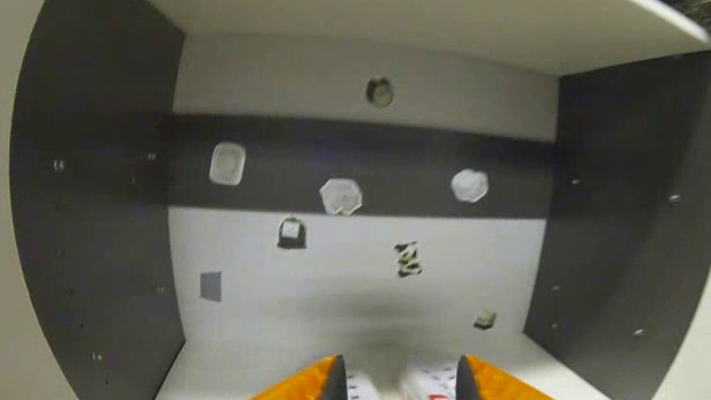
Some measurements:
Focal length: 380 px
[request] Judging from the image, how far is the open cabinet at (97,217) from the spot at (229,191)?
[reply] 179 mm
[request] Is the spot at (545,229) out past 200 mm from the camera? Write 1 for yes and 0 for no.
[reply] 1
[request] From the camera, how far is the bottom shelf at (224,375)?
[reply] 375 mm
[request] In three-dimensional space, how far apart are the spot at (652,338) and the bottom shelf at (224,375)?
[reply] 476 mm
